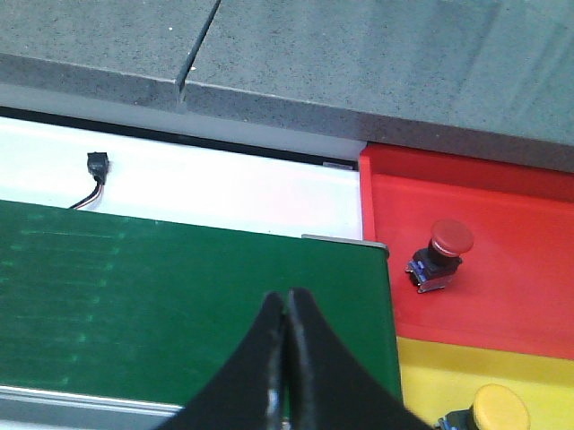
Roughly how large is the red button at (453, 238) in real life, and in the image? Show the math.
Real size ≈ 3.6 cm
Endpoints: (431, 238), (473, 238)
Size in the image = 473 - 431 = 42 px
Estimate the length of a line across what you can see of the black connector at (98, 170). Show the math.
Real size ≈ 3.6 cm
Endpoints: (98, 152), (98, 183)
Size in the image = 183 - 152 = 31 px
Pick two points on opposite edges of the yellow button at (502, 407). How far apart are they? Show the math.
Real size ≈ 3.6 cm
Endpoints: (473, 407), (525, 407)
Size in the image = 525 - 473 = 52 px
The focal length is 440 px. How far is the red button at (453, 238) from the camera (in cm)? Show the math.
Depth = focal length * real size / size in the image = 440 * 3.6 / 42 = 37.7 cm
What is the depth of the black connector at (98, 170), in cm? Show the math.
Depth = focal length * real size / size in the image = 440 * 3.6 / 31 = 51.1 cm
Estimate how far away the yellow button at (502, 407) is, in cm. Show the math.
Depth = focal length * real size / size in the image = 440 * 3.6 / 52 = 30.5 cm
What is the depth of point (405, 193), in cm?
53.9
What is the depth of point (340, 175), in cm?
55.0
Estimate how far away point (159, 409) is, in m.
0.284
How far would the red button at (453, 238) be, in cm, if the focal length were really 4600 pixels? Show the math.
Depth = focal length * real size / size in the image = 4600 * 3.6 / 42 = 394.3 cm
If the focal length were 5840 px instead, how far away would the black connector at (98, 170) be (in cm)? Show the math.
Depth = focal length * real size / size in the image = 5840 * 3.6 / 31 = 678.2 cm
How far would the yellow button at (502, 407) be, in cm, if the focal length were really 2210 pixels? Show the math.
Depth = focal length * real size / size in the image = 2210 * 3.6 / 52 = 153.0 cm
